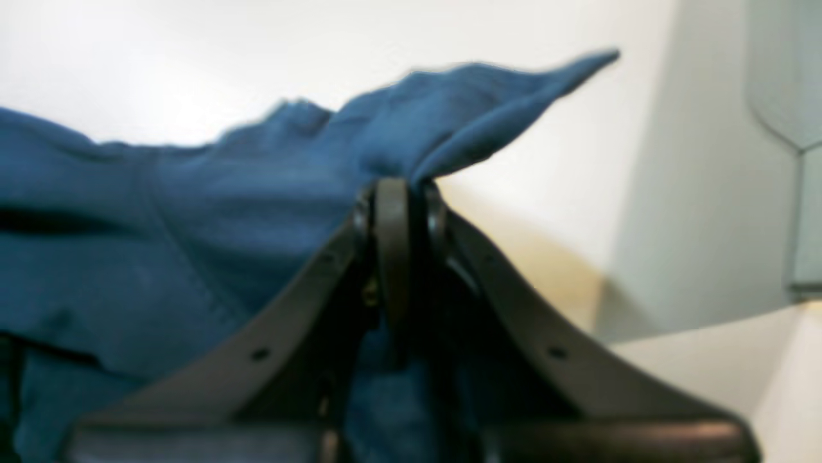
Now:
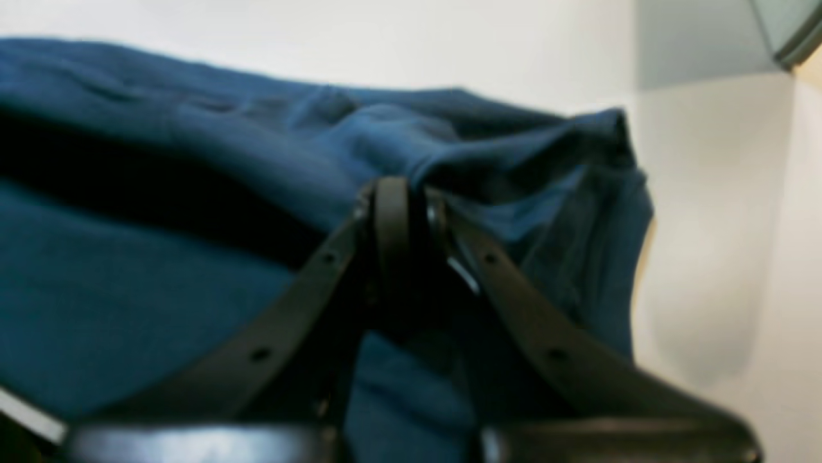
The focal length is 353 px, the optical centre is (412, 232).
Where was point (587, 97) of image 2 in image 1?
hidden
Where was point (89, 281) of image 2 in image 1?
out of view
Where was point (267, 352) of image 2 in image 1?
on the gripper
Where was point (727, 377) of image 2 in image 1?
out of view
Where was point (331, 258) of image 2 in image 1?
on the gripper
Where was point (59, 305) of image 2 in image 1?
out of view
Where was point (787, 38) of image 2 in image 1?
[793, 278]
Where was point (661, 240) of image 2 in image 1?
out of view
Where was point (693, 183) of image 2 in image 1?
out of view
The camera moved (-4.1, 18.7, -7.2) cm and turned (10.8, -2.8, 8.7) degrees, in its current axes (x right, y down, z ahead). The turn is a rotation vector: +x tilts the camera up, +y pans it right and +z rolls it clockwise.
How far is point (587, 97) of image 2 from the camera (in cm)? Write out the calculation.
Same point in image 1: hidden, so can't triangulate
Estimated depth ≈ 24.3 cm
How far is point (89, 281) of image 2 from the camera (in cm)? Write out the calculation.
Same point in image 1: out of view, so can't triangulate
Estimated depth ≈ 16.0 cm
